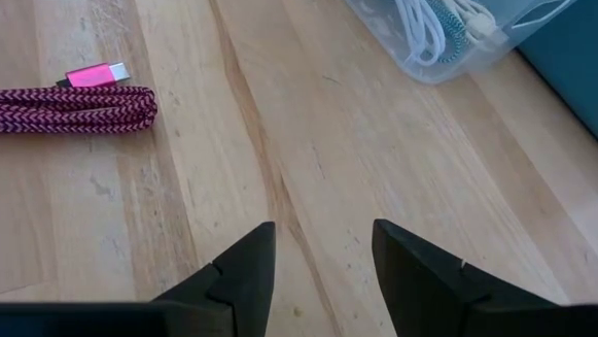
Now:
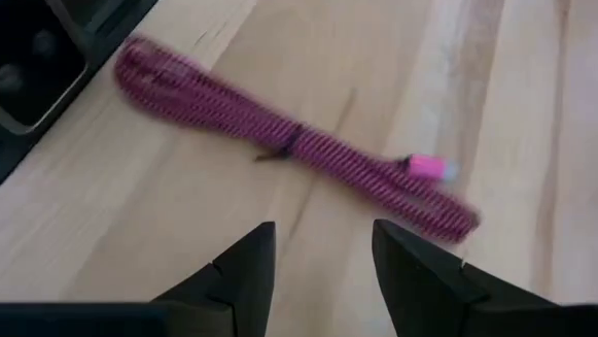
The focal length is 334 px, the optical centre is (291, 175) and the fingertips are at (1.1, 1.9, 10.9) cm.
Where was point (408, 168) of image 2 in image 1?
[72, 85]
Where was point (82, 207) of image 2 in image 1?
out of view
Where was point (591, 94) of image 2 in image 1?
out of view
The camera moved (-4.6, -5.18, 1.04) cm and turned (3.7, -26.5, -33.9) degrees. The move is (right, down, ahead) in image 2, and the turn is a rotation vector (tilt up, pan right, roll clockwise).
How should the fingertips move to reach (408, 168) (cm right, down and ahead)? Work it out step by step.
In image 1: (72, 85)
Lens distortion: small
Without the rotation = (72, 85) rotated by (-3.7, 26.5, 33.9) degrees = (311, 67)
Parallax in y = 67 − 168 = -101 px
Pixels from centre = 67 − 175 = -108 px
Depth = (focal length × move down − pixels from centre × move ahead) ÷ parallax = (334 × (-5.18) − (-108) × 1.04) ÷ (-101) = (-1730.12 − (-112.32)) ÷ (-101) = -1617.8 ÷ (-101) = 16.0 cm
Right of the camera = (x − centre x) × depth ÷ focal length = (408 − 291) × 16.0 ÷ 334 = 5.6 cm
Down from the camera = (y − centre y) × depth ÷ focal length = (168 − 175) × 16.0 ÷ 334 = -0.3 cm
Offset = (right, down, depth) − fingertips = (5.6, -0.3, 16.0) − (1.1, 1.9, 10.9) = (4.5, -2.2, 5.1) cm
Would closing now pinch that exact spot? no
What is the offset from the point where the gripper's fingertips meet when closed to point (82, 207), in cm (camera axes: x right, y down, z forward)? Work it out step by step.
In image 1: out of view, so can't triangulate
Depth by eye ≈ 13.1 cm
Right of the camera = (x − centre x) × depth ÷ focal length = (82 − 291) × 13.1 ÷ 334 = -8.2 cm
Down from the camera = (y − centre y) × depth ÷ focal length = (207 − 175) × 13.1 ÷ 334 = 1.3 cm
Offset = (right, down, depth) − fingertips = (-8.2, 1.3, 13.1) − (1.1, 1.9, 10.9) = (-9.3, -0.6, 2.2) cm
Would closing now pinch that exact spot? no
